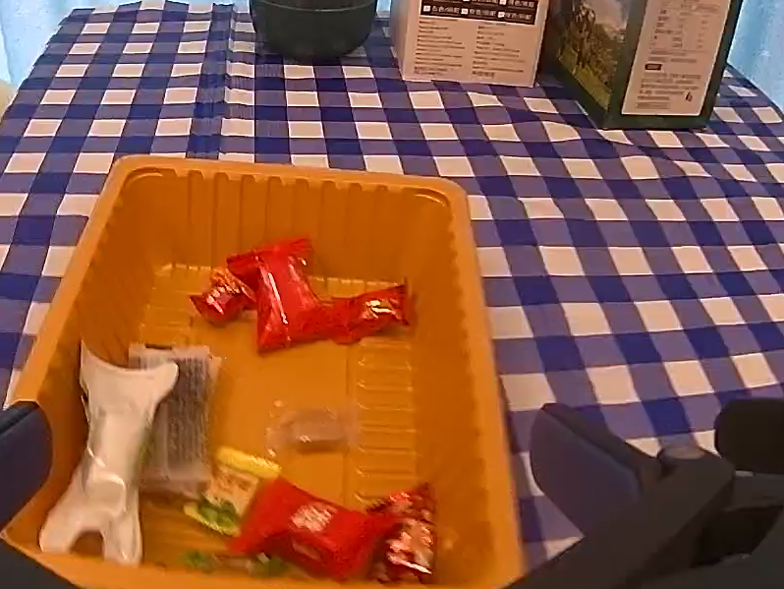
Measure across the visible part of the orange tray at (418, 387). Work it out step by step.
Physical size: about 21.4 cm
Edge pixels: (20, 371), (499, 400)
Size in the image = sqrt((499 - 20)^2 + (400 - 371)^2) = 480 px
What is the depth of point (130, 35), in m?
0.741
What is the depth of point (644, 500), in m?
0.078
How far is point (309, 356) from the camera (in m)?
0.407
